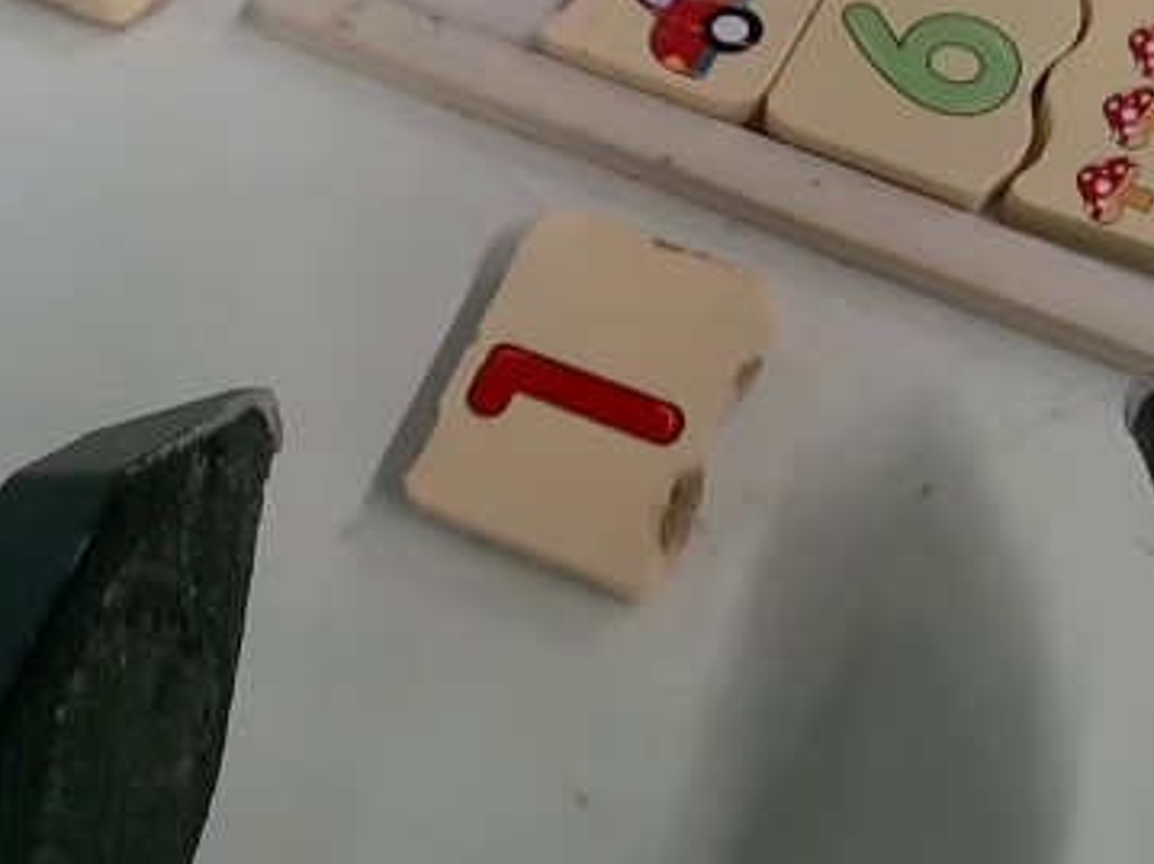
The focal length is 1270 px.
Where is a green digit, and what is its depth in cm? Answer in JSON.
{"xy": [914, 56], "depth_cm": 14.3}
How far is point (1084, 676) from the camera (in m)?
0.111
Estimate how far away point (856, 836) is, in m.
0.105
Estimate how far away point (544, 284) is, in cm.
13.0
